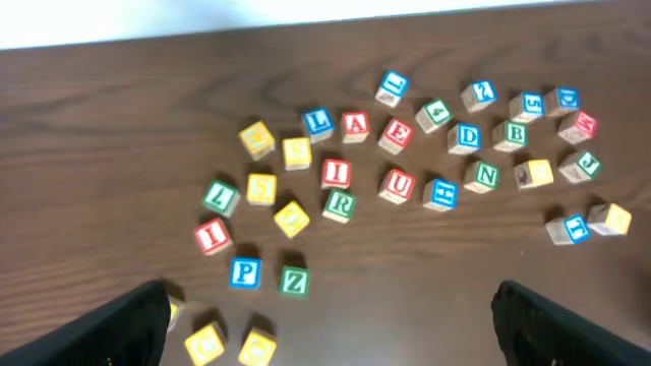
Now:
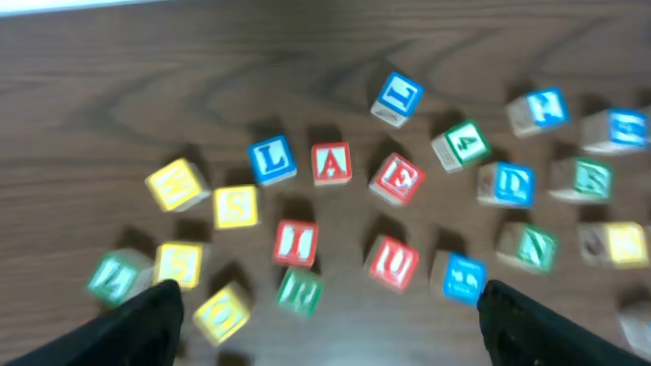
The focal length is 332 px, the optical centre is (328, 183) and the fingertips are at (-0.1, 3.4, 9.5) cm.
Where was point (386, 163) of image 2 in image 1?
[389, 124]
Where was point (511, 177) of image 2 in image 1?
[467, 132]
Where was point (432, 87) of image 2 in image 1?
[414, 83]
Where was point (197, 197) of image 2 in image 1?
[269, 147]
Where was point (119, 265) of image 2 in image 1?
[222, 187]
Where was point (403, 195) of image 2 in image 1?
[401, 143]
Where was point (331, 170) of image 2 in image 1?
[356, 128]
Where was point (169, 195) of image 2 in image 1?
[254, 143]
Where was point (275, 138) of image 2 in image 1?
[318, 109]
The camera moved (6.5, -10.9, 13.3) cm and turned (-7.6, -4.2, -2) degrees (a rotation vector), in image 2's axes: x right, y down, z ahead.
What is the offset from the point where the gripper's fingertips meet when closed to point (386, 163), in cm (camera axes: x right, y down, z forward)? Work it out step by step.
In image 1: (389, 124)
Lens distortion: small
With the camera's turn undone = (389, 124) rotated by (7.6, 4.2, 2) degrees = (420, 79)
Shift in y = 79 − 163 = -84 px
Pixels from centre = 79 − 183 = -104 px
Depth = (focal length × move down − pixels from centre × move ahead) ÷ shift = (332 × (-10.9) − (-104) × 13.3) ÷ (-84) = (-3618.8 − (-1383.2)) ÷ (-84) = -2235.6 ÷ (-84) = 26.6 cm
Right of the camera = (x − centre x) × depth ÷ focal length = (386 − 328) × 26.6 ÷ 332 = 4.6 cm
Down from the camera = (y − centre y) × depth ÷ focal length = (163 − 183) × 26.6 ÷ 332 = -1.6 cm
Offset = (right, down, depth) − fingertips = (4.6, -1.6, 26.6) − (-0.1, 3.4, 9.5) = (4.7, -5.0, 17.1) cm
Would closing now pinch that exact spot? no
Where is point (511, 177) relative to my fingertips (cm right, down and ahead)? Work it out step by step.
In image 1: (467, 132)
Lens distortion: small
With the camera's turn undone = (467, 132) rotated by (7.6, 4.2, 2) degrees = (504, 89)
Shift in y = 89 − 177 = -88 px
Pixels from centre = 89 − 183 = -94 px
Depth = (focal length × move down − pixels from centre × move ahead) ÷ shift = (332 × (-10.9) − (-94) × 13.3) ÷ (-88) = (-3618.8 − (-1250.2)) ÷ (-88) = -2368.6 ÷ (-88) = 26.9 cm
Right of the camera ≈ 15.0 cm
Down from the camera ≈ -0.5 cm
Offset = (right, down, depth) − fingertips = (15.0, -0.5, 26.9) − (-0.1, 3.4, 9.5) = (15.1, -3.9, 17.4) cm
Would closing now pinch that exact spot? no
